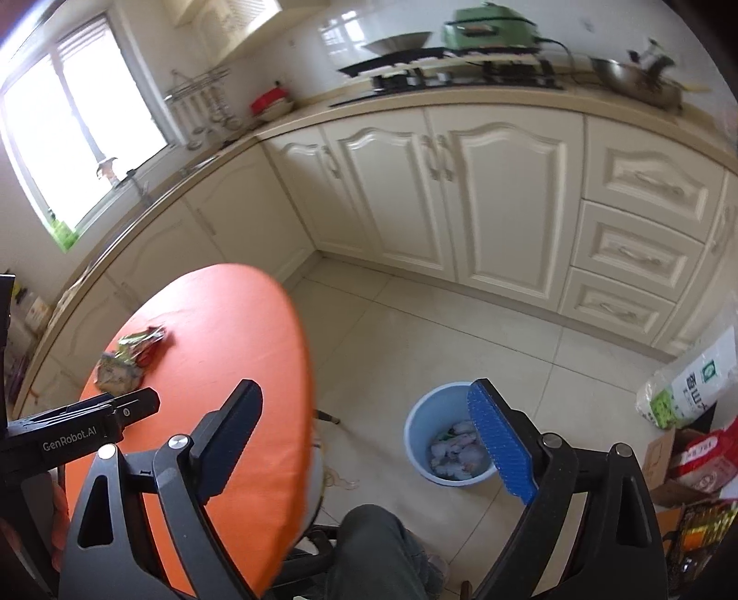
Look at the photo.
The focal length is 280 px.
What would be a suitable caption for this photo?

A gripper's view of a kitchen with pale cabinets and a bright oval table.

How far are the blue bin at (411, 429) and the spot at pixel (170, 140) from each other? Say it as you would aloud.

one hundred seventy-four centimetres

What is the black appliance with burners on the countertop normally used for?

Cooking food

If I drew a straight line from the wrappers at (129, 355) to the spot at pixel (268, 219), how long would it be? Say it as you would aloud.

ninety-six centimetres

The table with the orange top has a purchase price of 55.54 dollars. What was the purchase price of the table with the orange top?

55.54 dollars

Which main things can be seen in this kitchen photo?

A table with an orange top, cream cabinets, a gas stove, a pan, a window, a bin and some packages on the floor.

